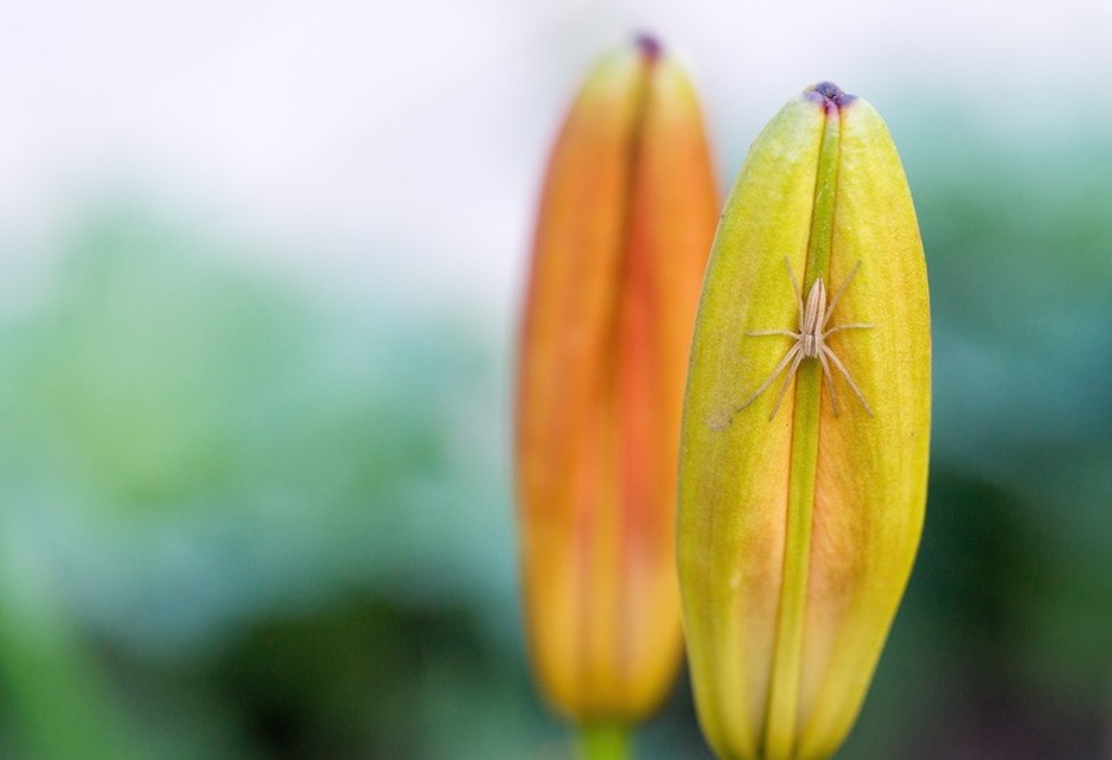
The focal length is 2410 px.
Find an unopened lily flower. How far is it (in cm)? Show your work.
Location: (611, 389)
Edge pixels: (589, 728), (645, 38)
Apparent size = √((645 − 589)² + (728 − 38)²) = 692 px
Actual size ≈ 7.3 cm
Depth = focal length × actual size ÷ apparent size = 2410 × 7.3 ÷ 692 = 25.4 cm
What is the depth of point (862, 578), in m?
0.23
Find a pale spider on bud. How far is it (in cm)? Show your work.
Location: (810, 343)
Edge pixels: (770, 421), (858, 262)
Apparent size = √((858 − 770)² + (421 − 262)²) = 182 px
Actual size ≈ 1.6 cm
Depth = focal length × actual size ÷ apparent size = 2410 × 1.6 ÷ 182 = 21.2 cm
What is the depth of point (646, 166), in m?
0.24
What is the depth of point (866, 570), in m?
0.23
